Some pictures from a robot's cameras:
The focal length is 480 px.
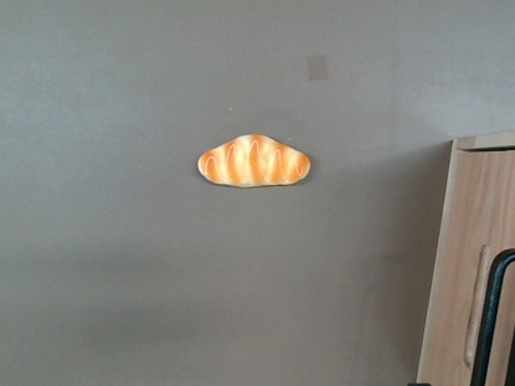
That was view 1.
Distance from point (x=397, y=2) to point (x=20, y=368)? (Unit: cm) 68.6 cm
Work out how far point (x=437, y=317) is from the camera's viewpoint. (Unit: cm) 56.6 cm
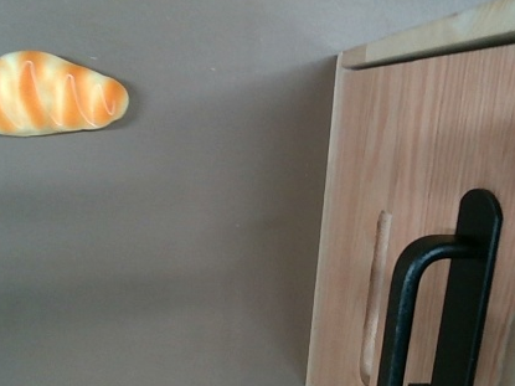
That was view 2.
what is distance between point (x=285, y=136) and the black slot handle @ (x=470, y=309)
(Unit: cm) 27.5 cm
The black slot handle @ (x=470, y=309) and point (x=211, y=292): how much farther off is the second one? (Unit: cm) 27.0 cm
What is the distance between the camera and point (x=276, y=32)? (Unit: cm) 42.0 cm
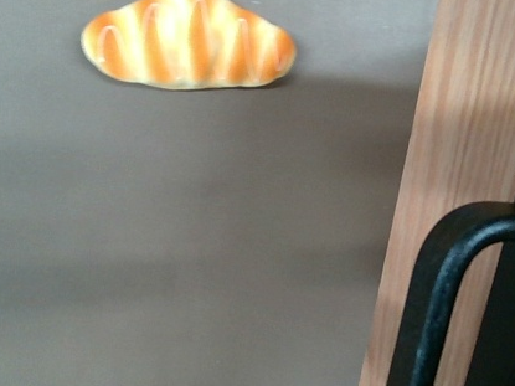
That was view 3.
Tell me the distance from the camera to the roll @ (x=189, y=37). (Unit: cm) 30.6 cm
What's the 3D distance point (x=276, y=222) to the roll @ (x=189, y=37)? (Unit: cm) 15.1 cm
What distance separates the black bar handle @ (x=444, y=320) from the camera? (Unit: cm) 11.5 cm
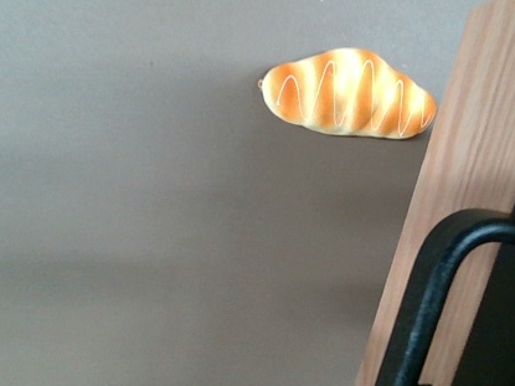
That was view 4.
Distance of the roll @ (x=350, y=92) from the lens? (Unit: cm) 34.0 cm
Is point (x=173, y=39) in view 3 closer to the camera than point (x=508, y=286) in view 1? Yes
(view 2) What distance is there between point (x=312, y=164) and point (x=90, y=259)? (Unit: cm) 21.8 cm
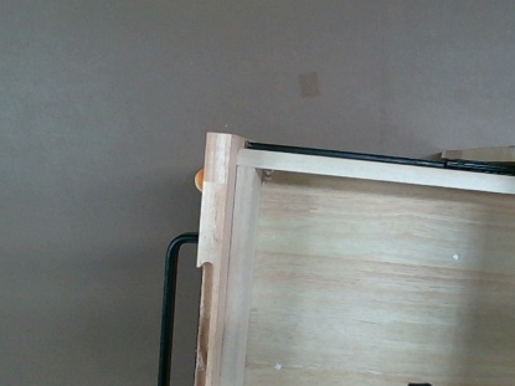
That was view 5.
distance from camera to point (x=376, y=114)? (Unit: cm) 61.3 cm
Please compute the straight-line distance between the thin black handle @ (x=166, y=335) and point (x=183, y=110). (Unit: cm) 33.2 cm
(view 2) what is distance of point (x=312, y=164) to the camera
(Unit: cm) 44.5 cm
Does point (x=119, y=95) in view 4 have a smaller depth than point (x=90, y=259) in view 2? Yes
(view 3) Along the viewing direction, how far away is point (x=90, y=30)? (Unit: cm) 30.9 cm
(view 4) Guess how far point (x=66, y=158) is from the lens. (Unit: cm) 37.0 cm
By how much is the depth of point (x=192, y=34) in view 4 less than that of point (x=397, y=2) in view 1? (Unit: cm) 22.3 cm
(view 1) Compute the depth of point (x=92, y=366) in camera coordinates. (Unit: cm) 65.7 cm
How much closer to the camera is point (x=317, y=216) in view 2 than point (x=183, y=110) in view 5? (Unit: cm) 18.0 cm
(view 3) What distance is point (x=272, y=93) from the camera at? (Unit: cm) 35.6 cm
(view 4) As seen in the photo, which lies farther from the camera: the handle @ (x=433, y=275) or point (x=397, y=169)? Point (x=397, y=169)
